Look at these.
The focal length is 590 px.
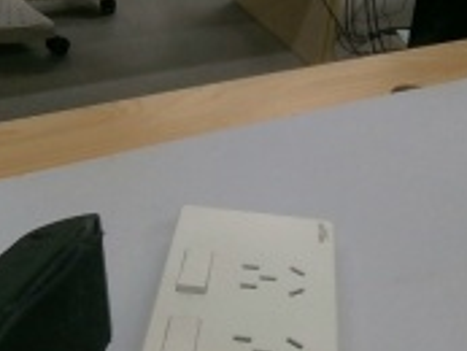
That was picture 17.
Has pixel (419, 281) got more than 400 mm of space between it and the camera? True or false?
False
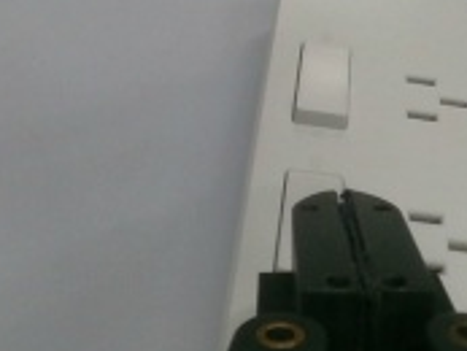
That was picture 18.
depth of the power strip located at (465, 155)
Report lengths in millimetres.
144 mm from the camera.
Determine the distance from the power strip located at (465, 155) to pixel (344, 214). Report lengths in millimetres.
They're about 62 mm apart.
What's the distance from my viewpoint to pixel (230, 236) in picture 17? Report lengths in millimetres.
That's 308 mm.
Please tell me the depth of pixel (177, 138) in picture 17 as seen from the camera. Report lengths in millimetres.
Roughly 454 mm from the viewpoint.
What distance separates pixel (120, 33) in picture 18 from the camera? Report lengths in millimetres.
Pixel (120, 33) in picture 18 sits about 200 mm away.
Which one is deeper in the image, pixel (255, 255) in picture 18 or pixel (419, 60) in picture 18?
Looks like pixel (419, 60) in picture 18.
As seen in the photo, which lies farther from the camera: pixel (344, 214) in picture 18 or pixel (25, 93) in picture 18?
Pixel (25, 93) in picture 18 is further.
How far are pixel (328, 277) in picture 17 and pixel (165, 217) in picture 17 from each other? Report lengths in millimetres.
They're about 111 mm apart.
